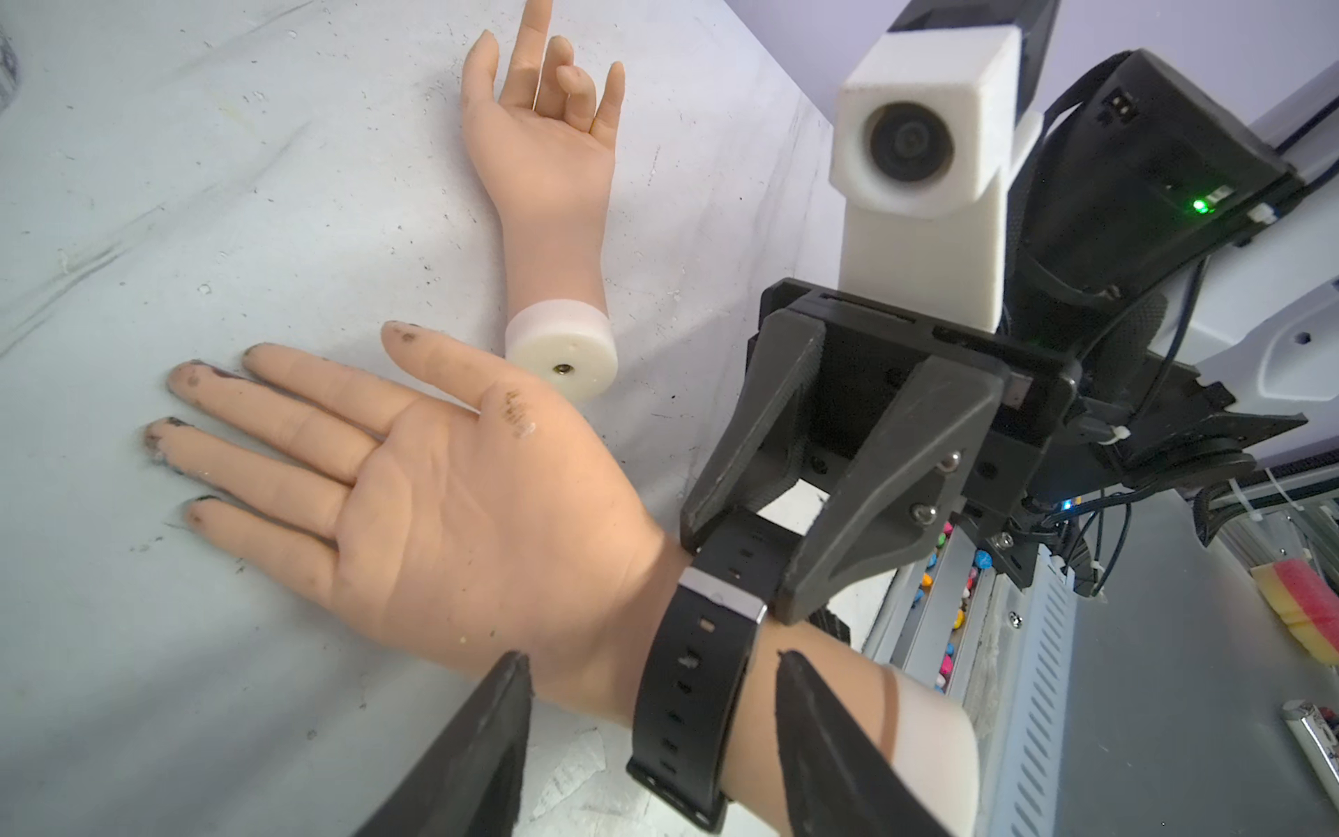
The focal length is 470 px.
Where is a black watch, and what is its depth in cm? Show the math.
Location: (699, 655)
Opposite edges: (649, 650), (743, 676)
Apparent size = √((743 − 649)² + (676 − 650)²) = 98 px
Actual size ≈ 2.2 cm
Depth = focal length × actual size / apparent size = 470 × 2.2 / 98 = 10.6 cm
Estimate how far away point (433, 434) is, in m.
0.149
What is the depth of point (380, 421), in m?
0.156
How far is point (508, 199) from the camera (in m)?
0.236
